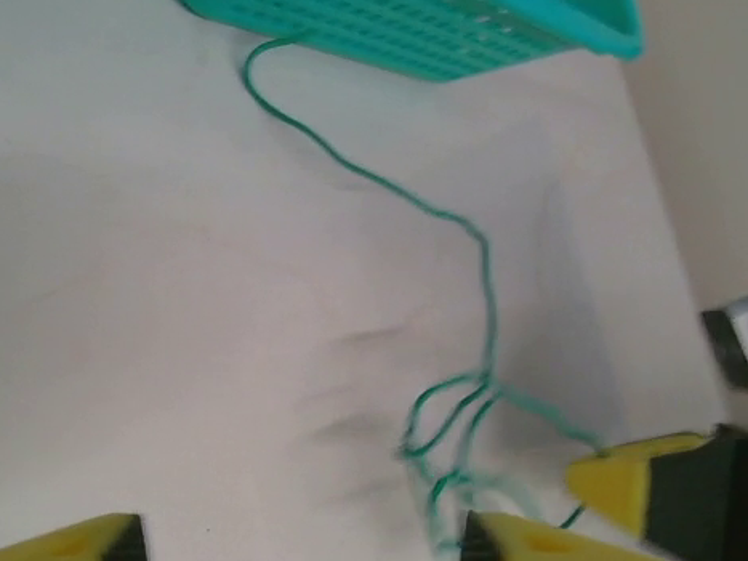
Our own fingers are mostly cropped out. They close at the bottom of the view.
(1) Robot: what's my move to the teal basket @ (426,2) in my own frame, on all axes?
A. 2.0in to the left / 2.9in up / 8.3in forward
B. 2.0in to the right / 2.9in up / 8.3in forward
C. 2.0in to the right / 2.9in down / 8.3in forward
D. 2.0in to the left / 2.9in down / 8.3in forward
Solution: B
